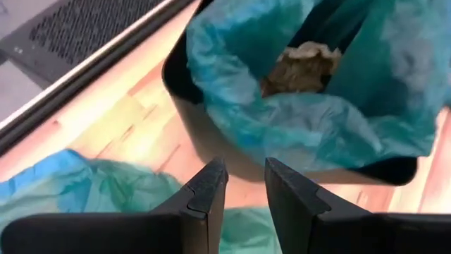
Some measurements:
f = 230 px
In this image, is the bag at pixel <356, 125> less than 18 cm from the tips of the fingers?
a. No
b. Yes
b. Yes
